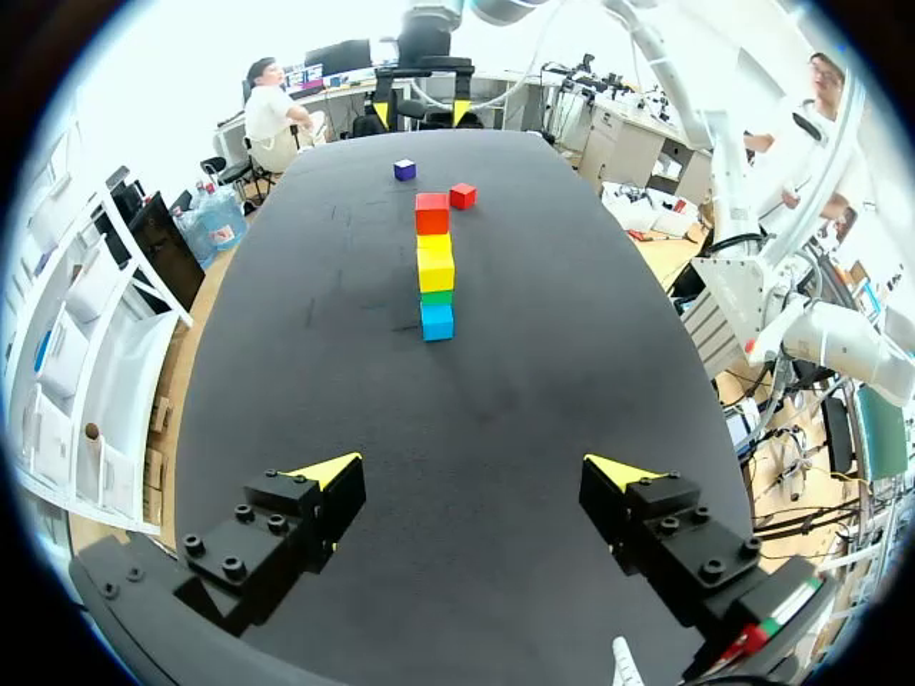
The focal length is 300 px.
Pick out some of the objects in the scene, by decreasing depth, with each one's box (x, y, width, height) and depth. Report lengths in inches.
- purple cube: [393, 159, 23, 23]; 18.8 in
- red cube: [450, 183, 28, 27]; 16.9 in
- blue cube: [420, 304, 35, 38]; 11.7 in
- green cube: [420, 290, 33, 14]; 11.4 in
- yellow cube: [417, 234, 35, 19]; 10.6 in
- yellow cube: [416, 249, 39, 44]; 9.9 in
- red cube: [415, 193, 34, 43]; 9.8 in

